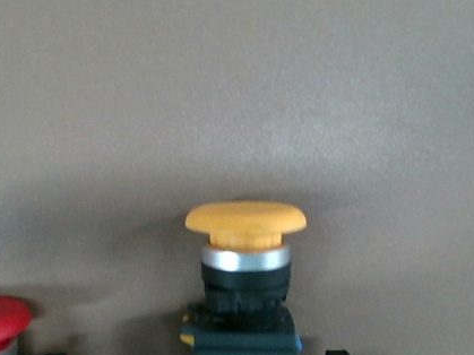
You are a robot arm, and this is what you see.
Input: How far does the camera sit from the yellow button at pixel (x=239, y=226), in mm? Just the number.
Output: 140
